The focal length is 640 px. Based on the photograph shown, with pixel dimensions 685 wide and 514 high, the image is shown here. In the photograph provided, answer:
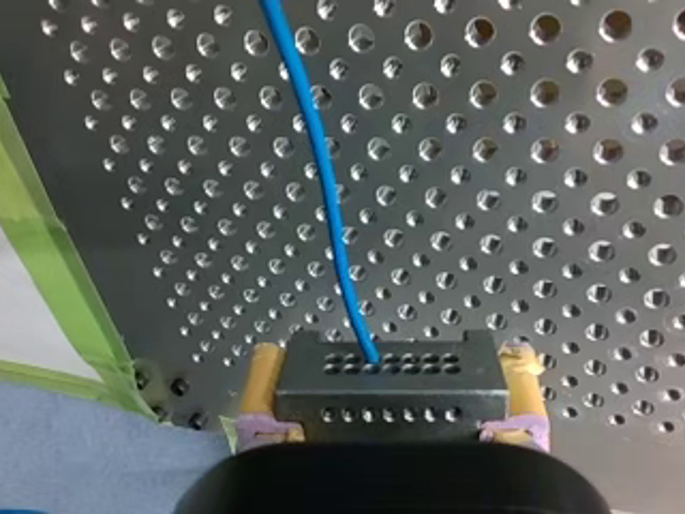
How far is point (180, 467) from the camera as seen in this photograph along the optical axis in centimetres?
47.0

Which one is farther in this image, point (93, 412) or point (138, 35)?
point (93, 412)

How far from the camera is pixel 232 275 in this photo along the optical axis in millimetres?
311

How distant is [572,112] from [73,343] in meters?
0.325

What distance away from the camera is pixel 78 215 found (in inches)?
12.80

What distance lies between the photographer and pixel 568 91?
0.201m

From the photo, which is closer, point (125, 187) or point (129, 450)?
point (125, 187)

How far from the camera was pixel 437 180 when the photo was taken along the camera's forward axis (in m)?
0.237

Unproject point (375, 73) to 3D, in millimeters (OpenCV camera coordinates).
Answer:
(11, -62, 222)

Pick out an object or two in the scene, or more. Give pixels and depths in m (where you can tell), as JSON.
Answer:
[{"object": "perforated metal table", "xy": [626, 215], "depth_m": 0.218}, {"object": "black connector", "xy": [392, 388]}]

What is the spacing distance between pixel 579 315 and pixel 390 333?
3.36 inches

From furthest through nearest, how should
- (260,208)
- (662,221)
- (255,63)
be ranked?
(260,208) > (255,63) > (662,221)

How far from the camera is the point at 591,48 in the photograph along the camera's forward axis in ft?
0.626

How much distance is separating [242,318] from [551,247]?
0.159 m

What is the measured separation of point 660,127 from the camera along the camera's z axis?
0.197m

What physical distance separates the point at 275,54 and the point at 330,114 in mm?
28

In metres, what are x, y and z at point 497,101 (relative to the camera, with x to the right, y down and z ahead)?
(0.051, -0.051, 0.212)

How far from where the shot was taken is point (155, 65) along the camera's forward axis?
25.4 cm
